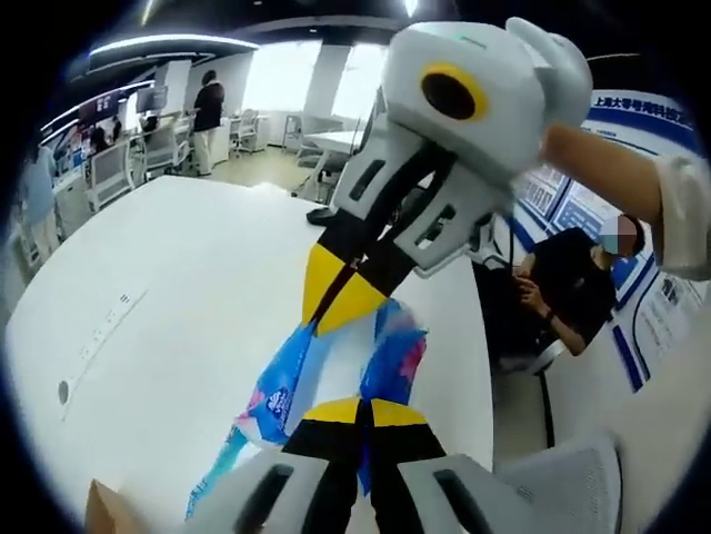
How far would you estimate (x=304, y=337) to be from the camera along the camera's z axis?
12.7cm

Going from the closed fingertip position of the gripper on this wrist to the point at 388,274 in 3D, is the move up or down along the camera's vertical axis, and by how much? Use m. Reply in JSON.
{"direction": "up", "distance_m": 0.058}

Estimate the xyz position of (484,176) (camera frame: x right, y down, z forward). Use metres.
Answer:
(0.059, -0.056, 0.095)

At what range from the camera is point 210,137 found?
2.07 meters

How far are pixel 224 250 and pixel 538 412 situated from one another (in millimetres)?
1846

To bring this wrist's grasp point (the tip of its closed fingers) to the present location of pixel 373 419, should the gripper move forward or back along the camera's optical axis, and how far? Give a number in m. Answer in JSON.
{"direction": "back", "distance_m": 0.041}

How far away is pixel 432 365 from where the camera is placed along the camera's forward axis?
0.31 metres

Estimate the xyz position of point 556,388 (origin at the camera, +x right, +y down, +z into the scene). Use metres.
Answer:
(1.340, 0.697, 1.141)

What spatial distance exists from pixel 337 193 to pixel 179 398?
27.0 centimetres

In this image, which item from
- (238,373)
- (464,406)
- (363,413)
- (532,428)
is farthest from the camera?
(532,428)

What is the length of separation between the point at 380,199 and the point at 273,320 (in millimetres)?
246

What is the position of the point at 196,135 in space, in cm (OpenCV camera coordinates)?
(-212.6, -193.1, 184.5)

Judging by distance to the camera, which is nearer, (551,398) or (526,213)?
(551,398)

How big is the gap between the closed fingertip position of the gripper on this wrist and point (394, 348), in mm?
26

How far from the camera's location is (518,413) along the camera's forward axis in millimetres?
1092

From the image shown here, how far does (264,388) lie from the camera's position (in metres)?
0.12

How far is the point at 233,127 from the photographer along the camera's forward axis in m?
2.68

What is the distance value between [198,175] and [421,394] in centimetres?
355.1

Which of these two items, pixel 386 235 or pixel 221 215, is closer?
pixel 386 235

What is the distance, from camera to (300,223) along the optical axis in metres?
0.50

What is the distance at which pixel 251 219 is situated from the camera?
466mm

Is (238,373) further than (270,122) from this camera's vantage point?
No

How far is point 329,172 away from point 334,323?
2262 mm

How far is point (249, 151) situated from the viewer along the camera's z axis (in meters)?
3.26

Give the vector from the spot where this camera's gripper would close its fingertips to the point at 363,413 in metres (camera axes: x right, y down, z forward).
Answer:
(0.001, 0.009, -0.023)

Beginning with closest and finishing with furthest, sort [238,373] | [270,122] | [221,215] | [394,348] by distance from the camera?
[394,348] → [238,373] → [221,215] → [270,122]

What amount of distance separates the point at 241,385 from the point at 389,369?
193 millimetres
